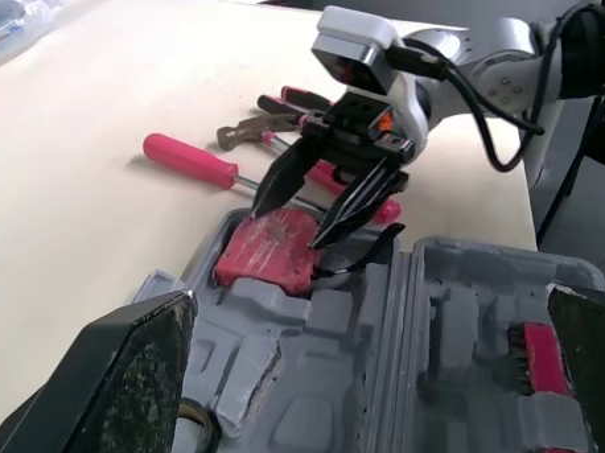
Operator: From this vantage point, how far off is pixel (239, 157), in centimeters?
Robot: The depth of pixel (239, 157) is 44.0 cm.
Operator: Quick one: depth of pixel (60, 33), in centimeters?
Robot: Measured from the camera, pixel (60, 33) is 66.8 cm away.
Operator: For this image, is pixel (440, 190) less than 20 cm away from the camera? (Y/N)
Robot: N
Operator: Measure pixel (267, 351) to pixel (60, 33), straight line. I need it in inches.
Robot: distance from pixel (267, 351) to pixel (60, 33) is roughly 22.6 in
